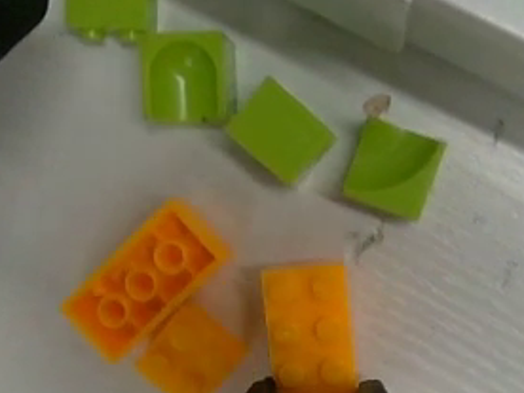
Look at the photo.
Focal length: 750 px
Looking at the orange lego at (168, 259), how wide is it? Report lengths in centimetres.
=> 1.6 cm
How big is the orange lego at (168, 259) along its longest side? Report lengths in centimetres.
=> 3.3 cm
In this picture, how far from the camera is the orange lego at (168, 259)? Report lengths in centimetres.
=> 14.7 cm
